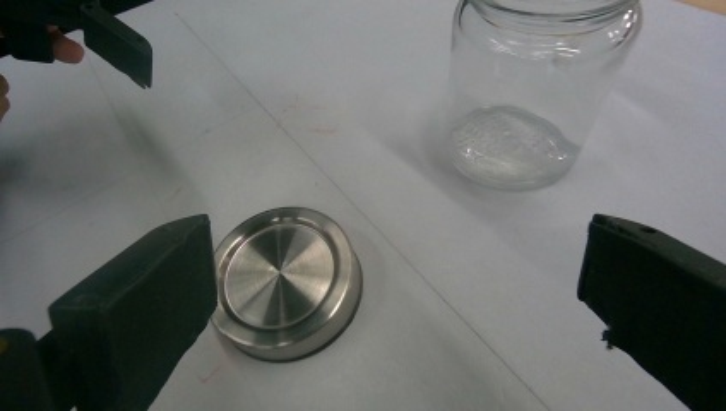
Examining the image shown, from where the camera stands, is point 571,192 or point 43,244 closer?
point 571,192

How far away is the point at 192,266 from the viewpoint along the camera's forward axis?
3.00 inches

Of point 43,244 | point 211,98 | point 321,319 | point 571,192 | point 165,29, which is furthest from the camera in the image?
point 165,29

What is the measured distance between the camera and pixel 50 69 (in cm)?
33.3

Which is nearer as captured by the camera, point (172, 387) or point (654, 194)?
point (172, 387)

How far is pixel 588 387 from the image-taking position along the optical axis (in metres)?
0.144

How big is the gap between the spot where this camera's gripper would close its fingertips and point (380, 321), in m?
0.074

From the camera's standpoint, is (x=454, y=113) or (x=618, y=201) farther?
(x=454, y=113)

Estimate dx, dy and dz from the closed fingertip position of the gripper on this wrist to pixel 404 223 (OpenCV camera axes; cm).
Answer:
(1.4, 0.3, 8.7)

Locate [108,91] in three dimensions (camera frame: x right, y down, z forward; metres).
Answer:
(-0.210, -0.094, 0.306)

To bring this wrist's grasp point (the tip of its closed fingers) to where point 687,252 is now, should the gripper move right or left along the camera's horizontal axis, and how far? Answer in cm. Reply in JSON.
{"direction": "right", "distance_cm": 5.3}

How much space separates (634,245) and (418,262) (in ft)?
0.377

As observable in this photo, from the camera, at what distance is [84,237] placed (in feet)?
0.727

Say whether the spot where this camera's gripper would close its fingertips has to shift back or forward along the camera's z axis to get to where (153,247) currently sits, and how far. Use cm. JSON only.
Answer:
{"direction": "back", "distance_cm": 4.1}

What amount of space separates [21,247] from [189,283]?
226mm

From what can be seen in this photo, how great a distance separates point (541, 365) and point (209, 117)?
0.257 metres

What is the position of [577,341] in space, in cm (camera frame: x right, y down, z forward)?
(9.0, 5.7, 15.4)

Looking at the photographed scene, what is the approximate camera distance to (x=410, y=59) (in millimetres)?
285

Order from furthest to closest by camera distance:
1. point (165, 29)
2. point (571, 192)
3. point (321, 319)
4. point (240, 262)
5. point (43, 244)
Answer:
point (165, 29)
point (43, 244)
point (571, 192)
point (240, 262)
point (321, 319)

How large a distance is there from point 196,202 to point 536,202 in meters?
0.196

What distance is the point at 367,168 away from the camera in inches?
8.87

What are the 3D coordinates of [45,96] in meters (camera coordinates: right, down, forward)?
(-0.267, -0.091, 0.311)

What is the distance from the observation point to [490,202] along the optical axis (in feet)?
0.655

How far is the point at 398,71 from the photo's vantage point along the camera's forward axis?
10.96 inches

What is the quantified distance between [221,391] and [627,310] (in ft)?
0.511

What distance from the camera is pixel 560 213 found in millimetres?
191

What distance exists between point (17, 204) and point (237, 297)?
191 millimetres
